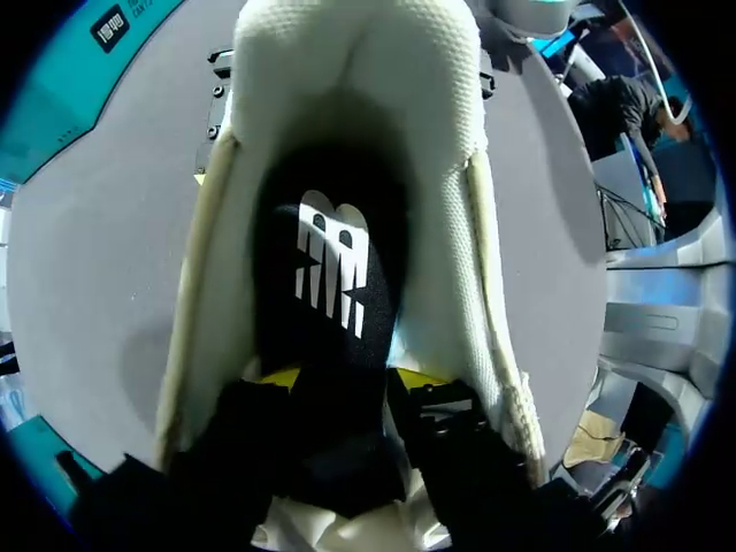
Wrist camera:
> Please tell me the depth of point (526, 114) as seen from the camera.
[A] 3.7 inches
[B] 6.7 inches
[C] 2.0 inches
B
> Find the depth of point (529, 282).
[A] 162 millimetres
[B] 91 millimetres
A
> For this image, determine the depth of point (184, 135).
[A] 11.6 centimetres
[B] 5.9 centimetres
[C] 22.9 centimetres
A
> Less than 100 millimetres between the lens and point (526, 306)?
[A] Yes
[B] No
B
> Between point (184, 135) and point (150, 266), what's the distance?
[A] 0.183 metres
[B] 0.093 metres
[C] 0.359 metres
B
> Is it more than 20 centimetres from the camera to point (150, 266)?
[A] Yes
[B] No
B
